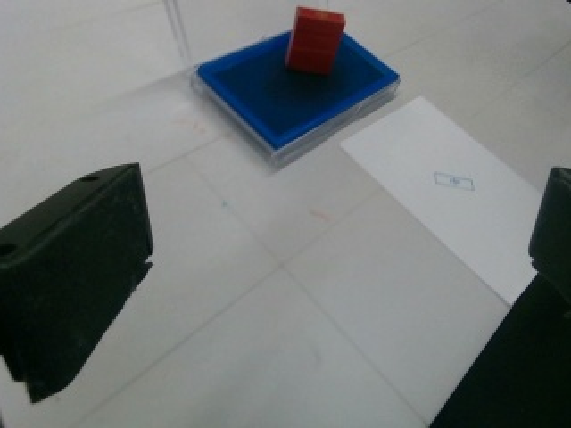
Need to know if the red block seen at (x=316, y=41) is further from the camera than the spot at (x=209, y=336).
Yes.

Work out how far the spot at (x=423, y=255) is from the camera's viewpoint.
232 mm.

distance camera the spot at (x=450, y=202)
259 mm.

